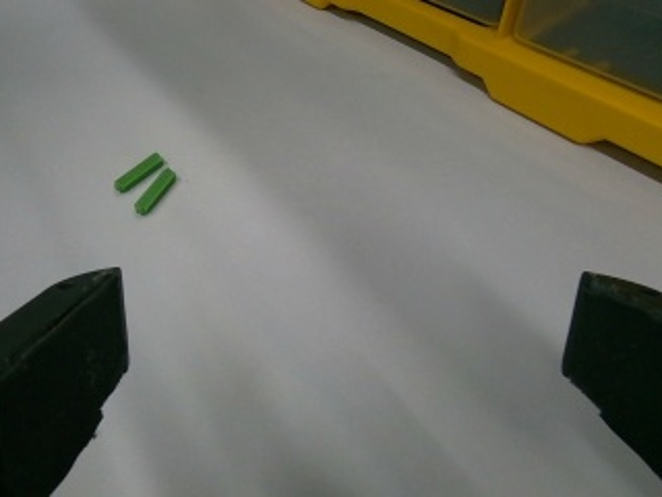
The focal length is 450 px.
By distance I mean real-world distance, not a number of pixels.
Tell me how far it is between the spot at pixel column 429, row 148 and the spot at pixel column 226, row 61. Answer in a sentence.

It's about 0.14 m.

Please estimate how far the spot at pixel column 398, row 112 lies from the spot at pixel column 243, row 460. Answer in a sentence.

I'd say 0.17 m.

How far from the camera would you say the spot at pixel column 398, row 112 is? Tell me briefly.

0.23 m, roughly.

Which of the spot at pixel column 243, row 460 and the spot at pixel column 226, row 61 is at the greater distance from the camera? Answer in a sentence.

The spot at pixel column 226, row 61 is deeper.

